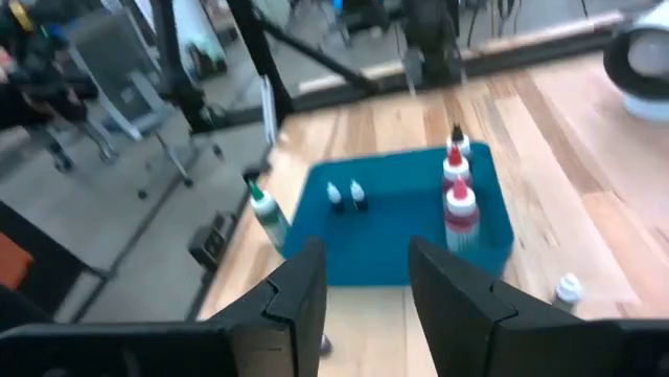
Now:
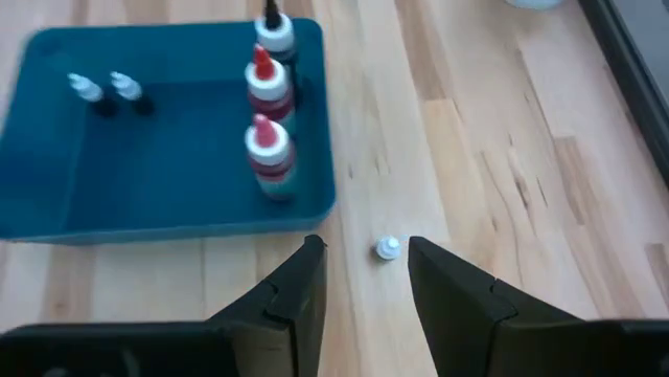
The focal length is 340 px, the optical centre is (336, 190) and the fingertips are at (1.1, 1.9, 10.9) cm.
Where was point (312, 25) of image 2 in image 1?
[481, 146]
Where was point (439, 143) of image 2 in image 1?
[605, 222]
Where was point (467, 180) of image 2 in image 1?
[645, 249]
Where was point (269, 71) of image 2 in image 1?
[459, 161]
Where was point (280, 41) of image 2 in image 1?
[463, 149]
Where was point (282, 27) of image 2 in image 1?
[464, 142]
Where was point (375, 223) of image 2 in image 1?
[551, 279]
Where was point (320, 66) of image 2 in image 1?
[491, 169]
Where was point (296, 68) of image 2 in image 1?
[473, 171]
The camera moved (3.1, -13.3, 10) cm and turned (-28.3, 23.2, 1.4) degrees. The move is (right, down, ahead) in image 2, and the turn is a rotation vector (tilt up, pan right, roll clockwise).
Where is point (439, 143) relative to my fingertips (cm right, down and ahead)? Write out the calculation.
Match in image 1: (605, 222)
Lens distortion: small
Without the rotation = (605, 222) rotated by (28.3, -23.2, -1.4) degrees = (437, 51)
Parallax in y = 51 − 143 = -92 px
Pixels from centre = 51 − 190 = -139 px
Depth = (focal length × move down − pixels from centre × move ahead) / parallax = (340 × (-13.3) − (-139) × 10) / (-92) = (-4522 − (-1390)) / (-92) = -3132 / (-92) = 34.0 cm
Right of the camera = (x − centre x) × depth / focal length = (439 − 336) × 34.0 / 340 = 10.3 cm
Down from the camera = (y − centre y) × depth / focal length = (143 − 190) × 34.0 / 340 = -4.7 cm
From the fingertips = (right, down, depth) − fingertips = (10.3, -4.7, 34.0) − (1.1, 1.9, 10.9) = (9.2, -6.6, 23.1) cm
Between the fingers? no
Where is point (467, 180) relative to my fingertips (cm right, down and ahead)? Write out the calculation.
Match in image 1: (645, 249)
Lens distortion: small
Without the rotation = (645, 249) rotated by (28.3, -23.2, -1.4) degrees = (458, 75)
Parallax in y = 75 − 180 = -105 px
Pixels from centre = 75 − 190 = -115 px
Depth = (focal length × move down − pixels from centre × move ahead) / parallax = (340 × (-13.3) − (-115) × 10) / (-105) = (-4522 − (-1150)) / (-105) = -3372 / (-105) = 32.1 cm
Right of the camera = (x − centre x) × depth / focal length = (467 − 336) × 32.1 / 340 = 12.4 cm
Down from the camera = (y − centre y) × depth / focal length = (180 − 190) × 32.1 / 340 = -0.9 cm
From the fingertips = (right, down, depth) − fingertips = (12.4, -0.9, 32.1) − (1.1, 1.9, 10.9) = (11.3, -2.8, 21.2) cm
Between the fingers? no
